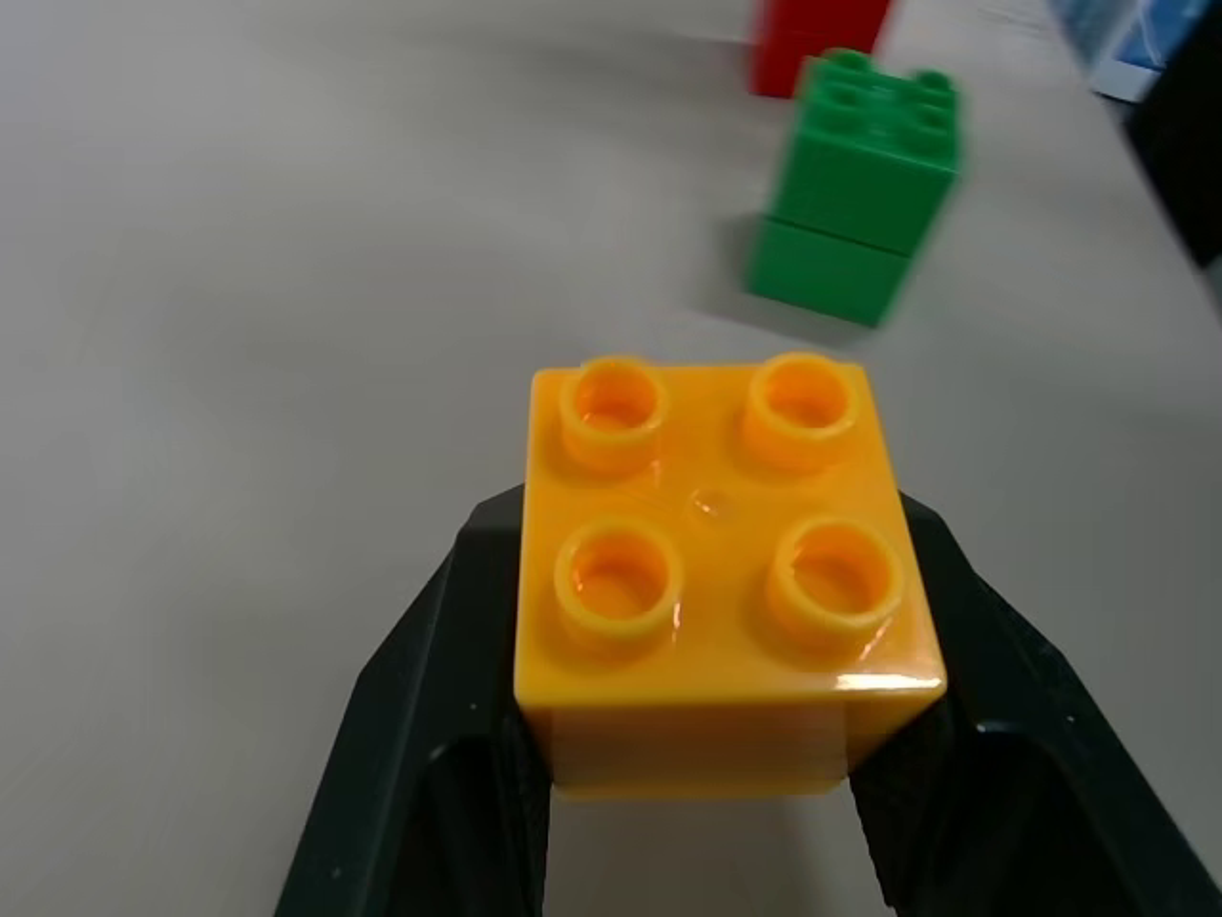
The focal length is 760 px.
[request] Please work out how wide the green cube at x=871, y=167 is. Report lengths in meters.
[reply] Somewhere near 0.030 meters.
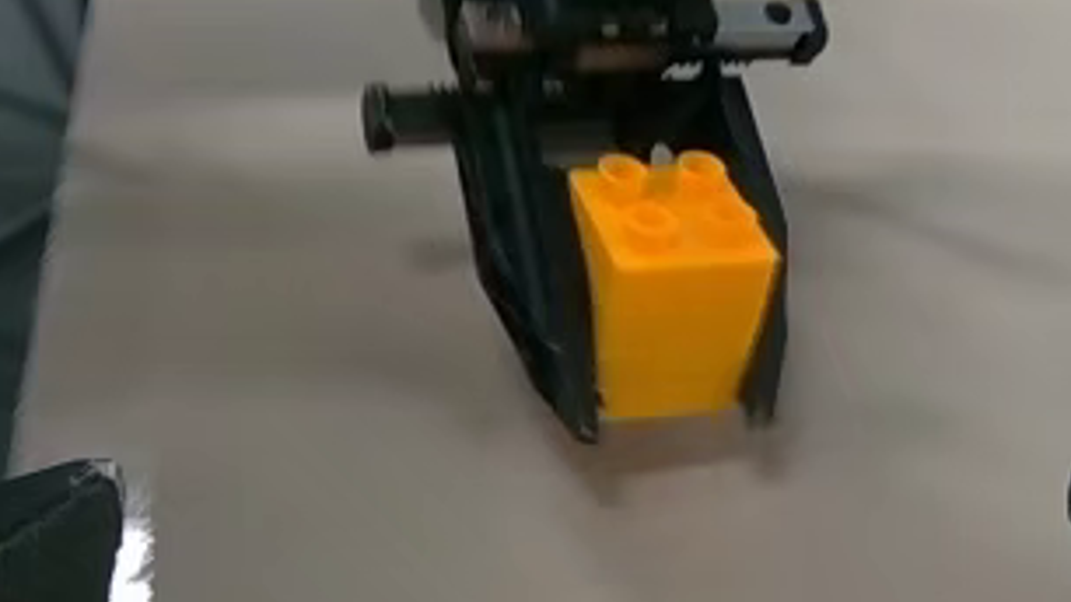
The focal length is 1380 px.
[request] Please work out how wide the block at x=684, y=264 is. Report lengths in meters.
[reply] Somewhere near 0.035 meters.
